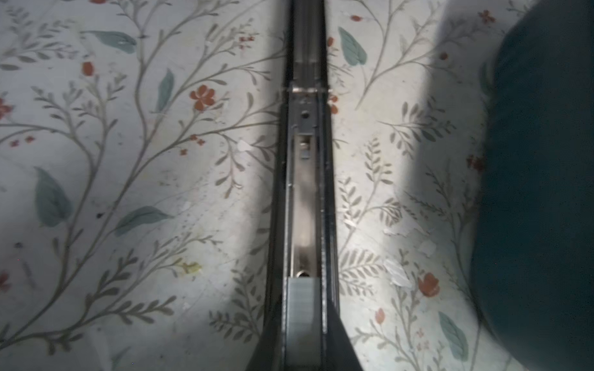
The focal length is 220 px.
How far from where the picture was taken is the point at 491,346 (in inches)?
4.43

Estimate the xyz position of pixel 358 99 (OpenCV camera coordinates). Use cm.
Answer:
(4.1, -5.4, 14.5)

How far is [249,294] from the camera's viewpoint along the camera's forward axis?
0.11 meters

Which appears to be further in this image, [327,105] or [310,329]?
[327,105]

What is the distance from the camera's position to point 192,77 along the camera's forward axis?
0.14 m

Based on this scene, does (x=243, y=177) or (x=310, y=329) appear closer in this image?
(x=310, y=329)

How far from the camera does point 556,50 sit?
0.351ft

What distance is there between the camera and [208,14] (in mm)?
152

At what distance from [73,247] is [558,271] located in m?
0.21

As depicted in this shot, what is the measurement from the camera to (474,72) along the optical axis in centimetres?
16.0

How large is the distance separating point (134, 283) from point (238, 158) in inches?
3.02

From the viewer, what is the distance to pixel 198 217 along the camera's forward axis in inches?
4.60

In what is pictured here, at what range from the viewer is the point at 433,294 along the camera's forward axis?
117mm

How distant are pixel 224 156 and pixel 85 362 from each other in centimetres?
10.6

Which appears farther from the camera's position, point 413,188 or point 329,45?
point 329,45

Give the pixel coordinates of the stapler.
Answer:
(305, 196)

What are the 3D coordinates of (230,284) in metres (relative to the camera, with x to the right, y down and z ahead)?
(-0.033, 0.047, 0.110)

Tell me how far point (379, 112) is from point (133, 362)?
0.595 ft
